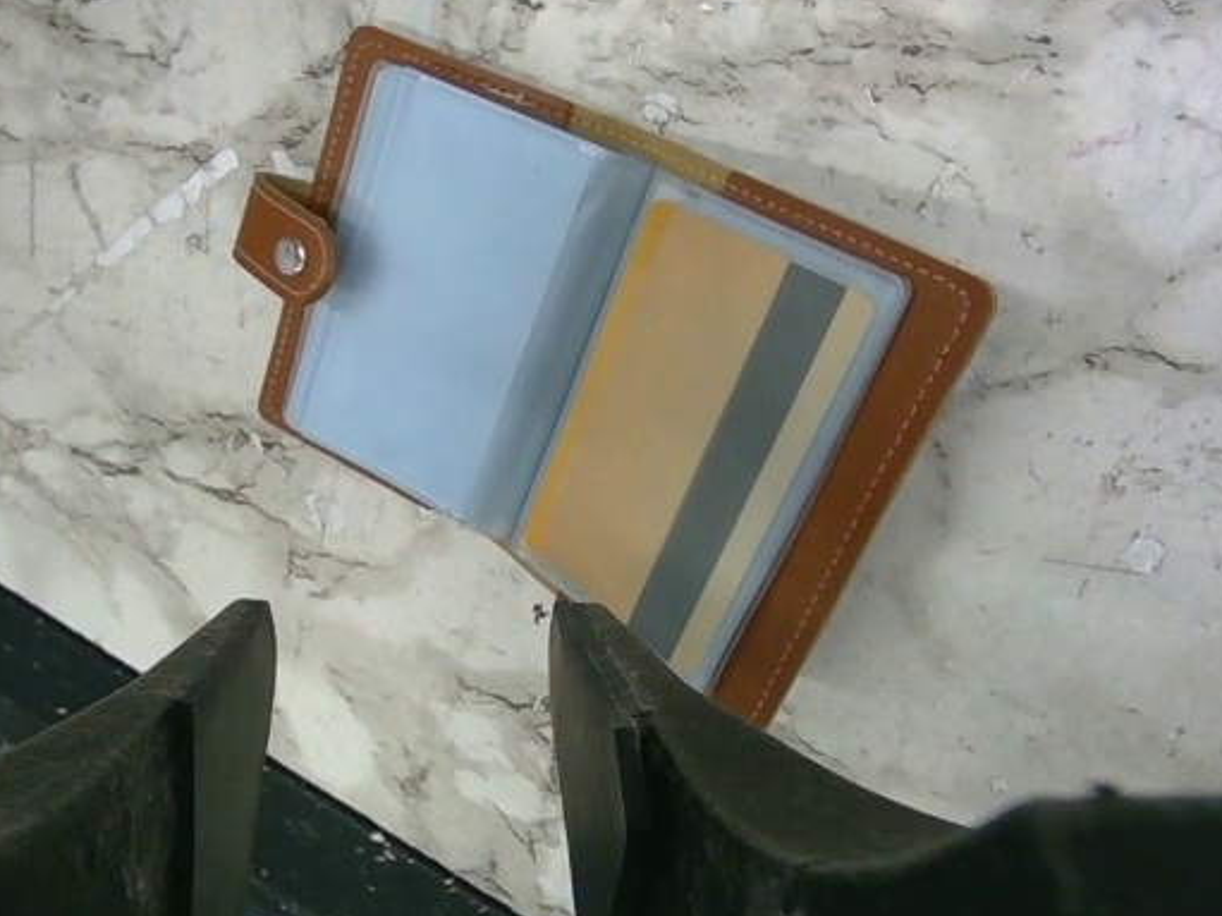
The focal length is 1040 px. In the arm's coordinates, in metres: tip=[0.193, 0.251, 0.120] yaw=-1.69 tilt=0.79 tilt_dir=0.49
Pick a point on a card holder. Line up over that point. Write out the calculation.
Card holder: at (634, 359)
Going straight down, the gripper lands at: (628, 488)
Gap right in the image ~ 0.000 m
Gap up in the image ~ 0.027 m
Image right, in the arm's axes = (cos(yaw), sin(yaw)) = (cos(-1.69), sin(-1.69)) = (-0.119, -0.993)
Image up, in the arm's axes = (-sin(yaw), cos(yaw)) = (0.993, -0.119)
Move = gap right * image right + gap up * image up = 0.000 * (-0.119, -0.993) + 0.027 * (0.993, -0.119) = (0.027, -0.003) m
Goal = tip + move = (0.193, 0.251) + (0.027, -0.003) = (0.220, 0.248) m
Distance to move = sqrt(0.027**2 + (-0.003)**2) = 0.027 m
Lined up already (within 0.02 m)? 0.027 >= 0.02, so no
